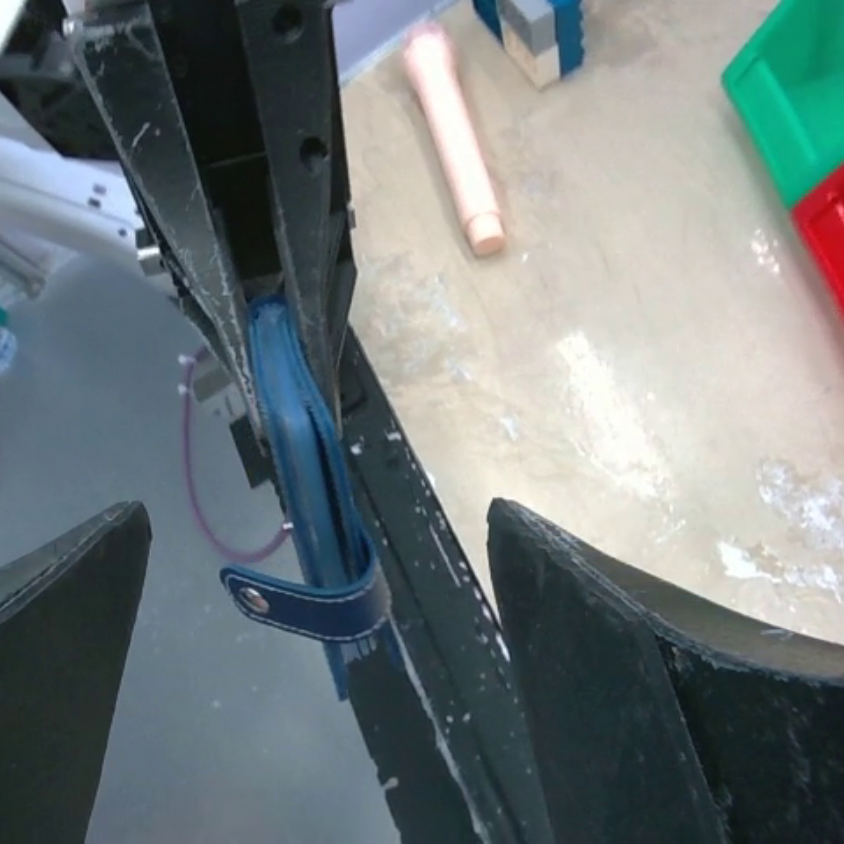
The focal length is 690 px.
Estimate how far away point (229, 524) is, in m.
0.554
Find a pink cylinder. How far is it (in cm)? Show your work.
Location: (456, 132)
Endpoints: (435, 145), (476, 133)
Size in the image = √((476 − 435)² + (145 − 133)²) = 43 px
True size ≈ 3.3 cm
Distance from the camera = focal length × true size / size in the image = 690 × 3.3 / 43 = 53.0 cm
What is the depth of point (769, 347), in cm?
42.6
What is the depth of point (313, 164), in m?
0.191
